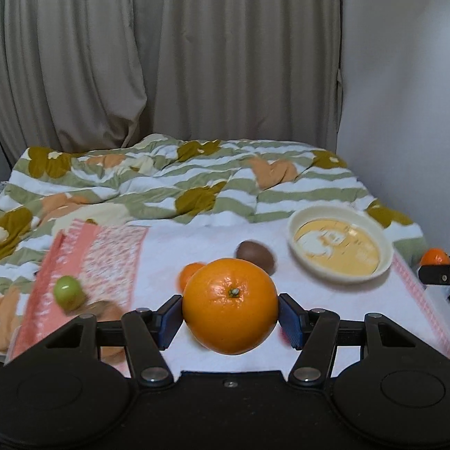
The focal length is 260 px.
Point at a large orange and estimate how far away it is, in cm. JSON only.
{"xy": [231, 302], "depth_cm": 12.6}
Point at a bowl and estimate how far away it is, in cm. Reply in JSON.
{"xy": [346, 224], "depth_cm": 49.5}
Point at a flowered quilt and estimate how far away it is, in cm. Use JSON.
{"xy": [163, 180], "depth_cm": 100.9}
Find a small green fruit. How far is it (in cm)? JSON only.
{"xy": [69, 296], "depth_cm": 32.1}
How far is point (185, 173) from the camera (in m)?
1.05
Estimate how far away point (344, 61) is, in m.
1.09
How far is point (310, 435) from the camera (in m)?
0.04
